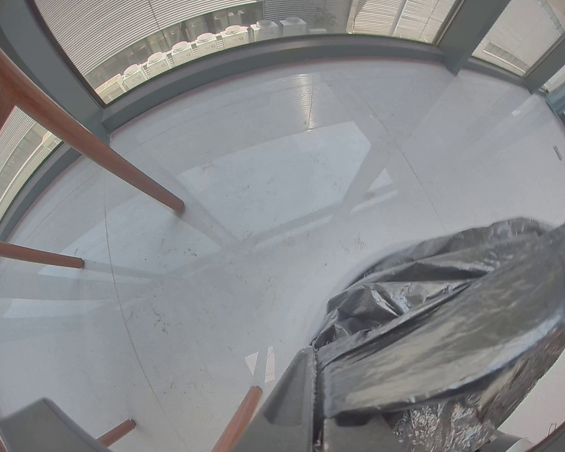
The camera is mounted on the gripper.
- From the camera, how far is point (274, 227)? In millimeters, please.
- 418 mm.
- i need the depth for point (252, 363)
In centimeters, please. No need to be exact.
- 33 cm.
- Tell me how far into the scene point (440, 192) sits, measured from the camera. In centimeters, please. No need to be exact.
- 42 cm.
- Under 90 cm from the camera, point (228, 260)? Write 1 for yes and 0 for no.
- 1
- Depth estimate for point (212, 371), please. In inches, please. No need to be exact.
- 13 in.
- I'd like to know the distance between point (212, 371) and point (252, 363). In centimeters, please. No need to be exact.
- 9 cm.
